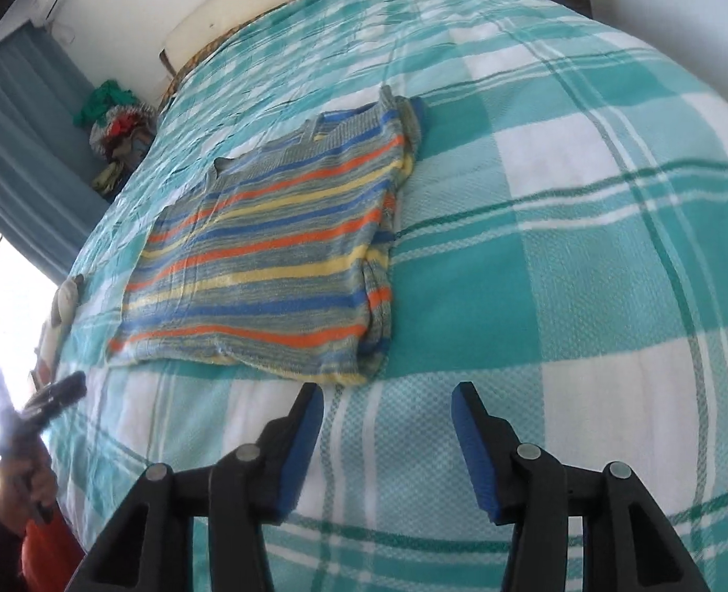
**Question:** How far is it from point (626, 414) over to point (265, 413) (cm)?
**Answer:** 17.9 centimetres or so.

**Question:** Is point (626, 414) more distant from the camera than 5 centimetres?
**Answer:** Yes.

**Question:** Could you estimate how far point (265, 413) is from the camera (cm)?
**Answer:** I'd estimate 16.7 centimetres.

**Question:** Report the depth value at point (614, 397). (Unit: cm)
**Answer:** Approximately 9.7 centimetres.

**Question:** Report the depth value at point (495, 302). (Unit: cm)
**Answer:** Point (495, 302) sits about 14.2 centimetres away.

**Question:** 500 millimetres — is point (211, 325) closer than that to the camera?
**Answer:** Yes.

